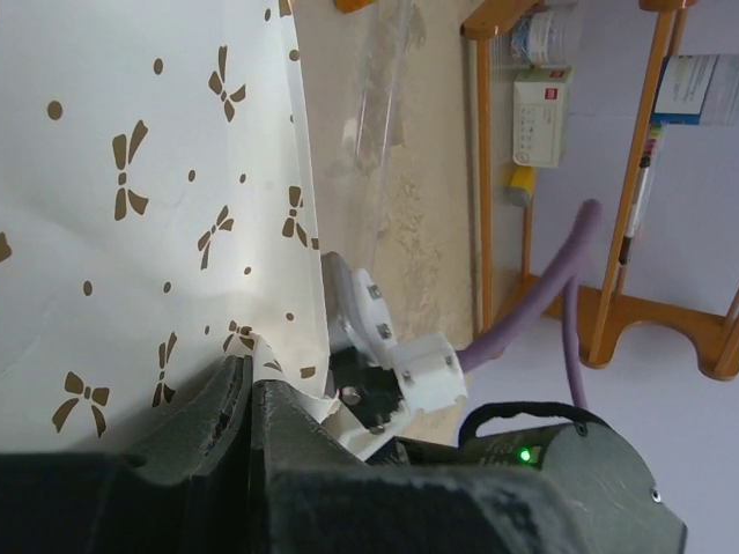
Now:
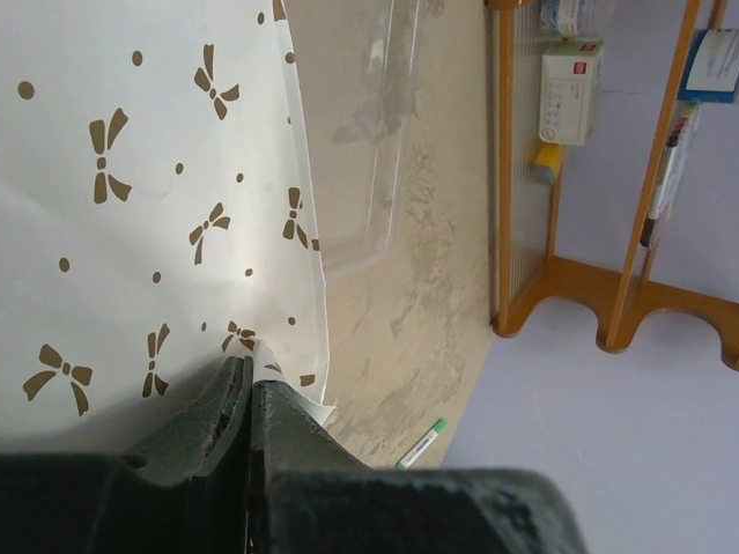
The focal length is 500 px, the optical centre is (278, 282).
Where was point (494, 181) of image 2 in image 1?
[474, 205]
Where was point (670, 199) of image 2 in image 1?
[642, 217]
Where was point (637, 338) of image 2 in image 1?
[618, 352]
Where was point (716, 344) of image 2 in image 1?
[692, 354]
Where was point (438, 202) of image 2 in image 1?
[426, 230]
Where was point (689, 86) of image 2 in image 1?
[658, 109]
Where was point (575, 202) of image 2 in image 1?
[546, 222]
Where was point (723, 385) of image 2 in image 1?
[702, 394]
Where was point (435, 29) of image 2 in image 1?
[418, 59]
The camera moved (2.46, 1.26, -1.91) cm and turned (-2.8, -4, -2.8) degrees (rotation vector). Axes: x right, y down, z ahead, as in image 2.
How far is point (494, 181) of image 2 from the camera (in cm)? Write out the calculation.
Match in image 1: (474, 205)
Lens distortion: small
Corrected for the turn = (474, 205) rotated by (2.8, 4, 2.8) degrees = (522, 188)
Shift in x = 522 - 494 = 28 px
Pixels from centre = 522 - 278 = 244 px
Depth = (focal length · move right - pixels from centre · move ahead) / shift = (500 · 2.46 - 244 · (-1.91)) / 28 = (1230 - (-466.04)) / 28 = 1696.04 / 28 = 60.6 cm
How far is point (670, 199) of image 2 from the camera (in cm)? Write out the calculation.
Match in image 1: (642, 217)
Lens distortion: small
Corrected for the turn = (642, 217) rotated by (2.8, 4, 2.8) degrees = (705, 208)
Shift in x = 705 - 670 = 35 px
Pixels from centre = 705 - 278 = 427 px
Depth = (focal length · move right - pixels from centre · move ahead) / shift = (500 · 2.46 - 427 · (-1.91)) / 35 = (1230 - (-815.57)) / 35 = 2045.57 / 35 = 58.4 cm
